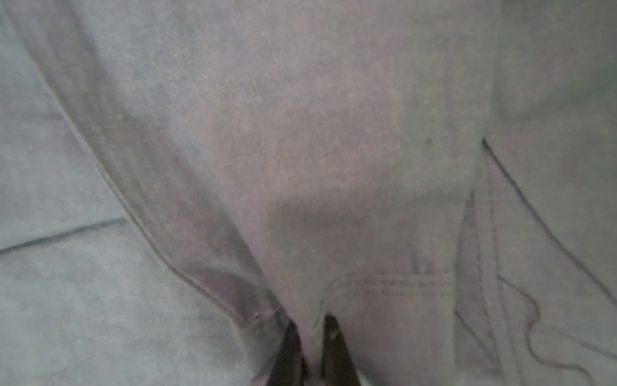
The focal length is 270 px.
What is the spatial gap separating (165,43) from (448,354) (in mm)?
140

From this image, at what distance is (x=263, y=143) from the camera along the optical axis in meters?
0.09

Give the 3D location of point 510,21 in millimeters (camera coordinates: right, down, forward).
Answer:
(69, -54, 88)

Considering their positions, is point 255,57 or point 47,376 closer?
point 255,57

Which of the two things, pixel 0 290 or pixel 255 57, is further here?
pixel 0 290

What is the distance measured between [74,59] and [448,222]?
5.42 inches

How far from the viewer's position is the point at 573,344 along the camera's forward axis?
0.10m

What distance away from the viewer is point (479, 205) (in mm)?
96

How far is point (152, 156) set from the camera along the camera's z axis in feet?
0.30

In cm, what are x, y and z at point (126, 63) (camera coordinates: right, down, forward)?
(-5.9, -4.0, 8.7)

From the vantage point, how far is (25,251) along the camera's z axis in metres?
0.10

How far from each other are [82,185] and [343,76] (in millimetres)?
98

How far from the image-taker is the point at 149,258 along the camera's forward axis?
100mm

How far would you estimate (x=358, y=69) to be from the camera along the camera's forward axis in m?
0.09

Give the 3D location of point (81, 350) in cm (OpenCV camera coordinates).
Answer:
(-8.6, 5.6, 10.5)

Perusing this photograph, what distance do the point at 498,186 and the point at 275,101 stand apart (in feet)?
0.27

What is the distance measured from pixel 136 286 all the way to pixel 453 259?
117mm

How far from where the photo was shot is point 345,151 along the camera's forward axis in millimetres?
88

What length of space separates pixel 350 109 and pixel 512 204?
6.7 cm

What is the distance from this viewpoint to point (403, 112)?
8.7cm
